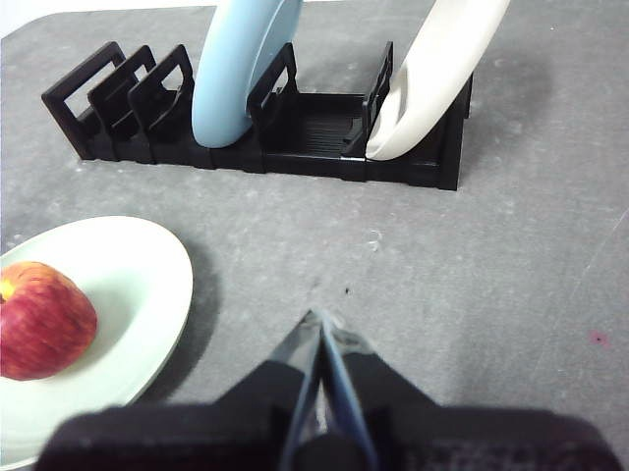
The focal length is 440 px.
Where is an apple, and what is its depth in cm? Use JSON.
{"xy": [39, 319], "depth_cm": 26.7}
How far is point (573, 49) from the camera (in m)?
0.49
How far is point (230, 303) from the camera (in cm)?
32.9
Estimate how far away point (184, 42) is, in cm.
66.5
